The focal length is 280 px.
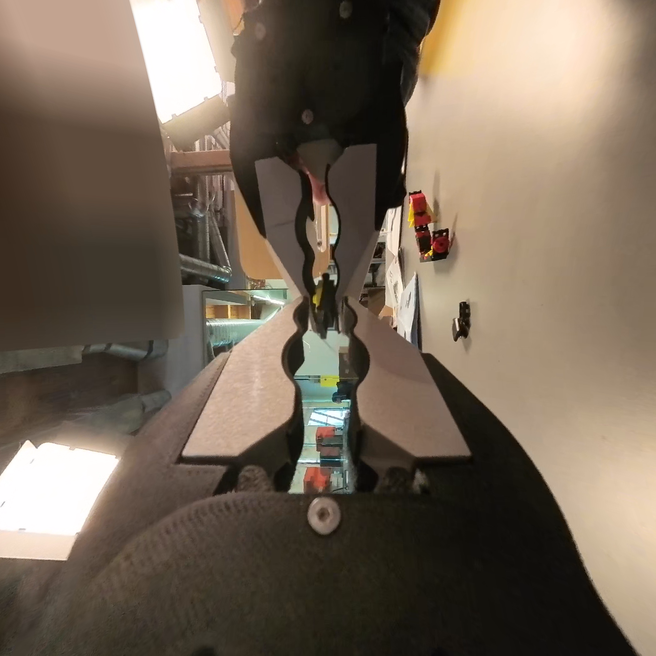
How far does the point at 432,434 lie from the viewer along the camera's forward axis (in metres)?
0.069

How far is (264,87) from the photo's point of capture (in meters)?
0.134

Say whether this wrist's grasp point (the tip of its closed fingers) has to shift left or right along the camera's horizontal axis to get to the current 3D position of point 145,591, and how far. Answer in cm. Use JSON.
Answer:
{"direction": "left", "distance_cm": 2.8}

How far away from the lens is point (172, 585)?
0.042 metres

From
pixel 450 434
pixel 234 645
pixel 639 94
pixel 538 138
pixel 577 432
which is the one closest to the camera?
pixel 234 645

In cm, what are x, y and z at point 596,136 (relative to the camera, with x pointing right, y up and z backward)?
(12.0, 8.6, -12.3)

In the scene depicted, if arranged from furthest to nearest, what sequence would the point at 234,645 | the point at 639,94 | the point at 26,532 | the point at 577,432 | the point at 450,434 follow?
the point at 26,532 > the point at 577,432 > the point at 639,94 > the point at 450,434 > the point at 234,645

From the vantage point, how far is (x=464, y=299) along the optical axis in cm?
25.8

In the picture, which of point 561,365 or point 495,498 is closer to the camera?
point 495,498

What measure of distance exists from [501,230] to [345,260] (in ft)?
0.417

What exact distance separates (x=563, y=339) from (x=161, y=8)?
1074 millimetres

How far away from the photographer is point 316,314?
0.497 feet

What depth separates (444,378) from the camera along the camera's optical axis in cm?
8.5

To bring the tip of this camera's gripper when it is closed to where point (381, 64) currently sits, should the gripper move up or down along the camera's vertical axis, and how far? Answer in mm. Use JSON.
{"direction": "up", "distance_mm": 103}

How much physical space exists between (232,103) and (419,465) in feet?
0.593

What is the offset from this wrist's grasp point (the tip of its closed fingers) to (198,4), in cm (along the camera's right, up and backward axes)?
(-33.7, 82.5, -56.3)

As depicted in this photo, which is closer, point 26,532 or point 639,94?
point 639,94

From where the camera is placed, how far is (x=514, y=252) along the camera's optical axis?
0.183 metres

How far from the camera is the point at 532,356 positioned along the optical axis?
165mm

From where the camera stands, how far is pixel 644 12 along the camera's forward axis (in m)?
0.103

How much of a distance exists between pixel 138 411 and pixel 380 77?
315.8 centimetres

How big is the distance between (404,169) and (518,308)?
423 mm

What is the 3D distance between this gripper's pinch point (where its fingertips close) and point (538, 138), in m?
0.154

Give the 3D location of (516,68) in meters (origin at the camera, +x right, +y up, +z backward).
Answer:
(0.123, 0.170, -0.180)

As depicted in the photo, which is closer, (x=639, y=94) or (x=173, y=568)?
(x=173, y=568)

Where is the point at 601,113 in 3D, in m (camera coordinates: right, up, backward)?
(0.119, 0.094, -0.120)

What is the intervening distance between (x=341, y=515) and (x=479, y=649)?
0.024m
